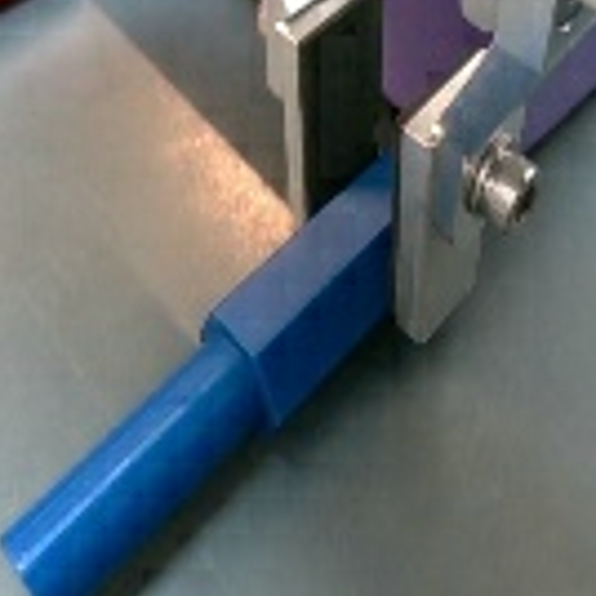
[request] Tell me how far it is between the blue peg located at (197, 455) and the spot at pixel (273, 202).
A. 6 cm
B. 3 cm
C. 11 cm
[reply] A. 6 cm
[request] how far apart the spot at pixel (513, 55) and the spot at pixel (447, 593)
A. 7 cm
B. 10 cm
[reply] A. 7 cm
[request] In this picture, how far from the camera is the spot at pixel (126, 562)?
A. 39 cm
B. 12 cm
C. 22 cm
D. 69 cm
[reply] B. 12 cm
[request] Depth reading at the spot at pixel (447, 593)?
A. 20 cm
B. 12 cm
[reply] B. 12 cm
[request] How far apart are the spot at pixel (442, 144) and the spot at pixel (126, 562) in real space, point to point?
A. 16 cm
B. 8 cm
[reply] B. 8 cm
